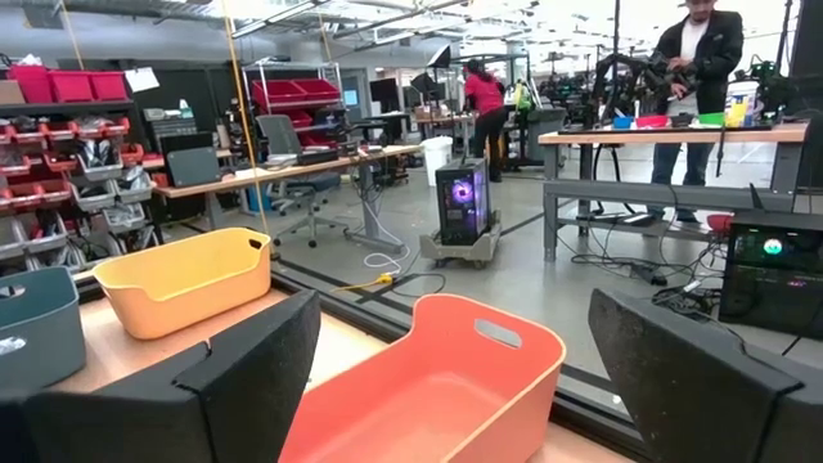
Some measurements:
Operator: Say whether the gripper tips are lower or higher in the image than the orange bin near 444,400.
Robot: higher
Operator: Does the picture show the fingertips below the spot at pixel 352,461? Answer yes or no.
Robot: no
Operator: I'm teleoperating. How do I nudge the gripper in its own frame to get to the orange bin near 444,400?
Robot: right by 1.5 cm, down by 20.0 cm, forward by 18.4 cm
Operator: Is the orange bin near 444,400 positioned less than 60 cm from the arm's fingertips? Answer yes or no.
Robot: yes
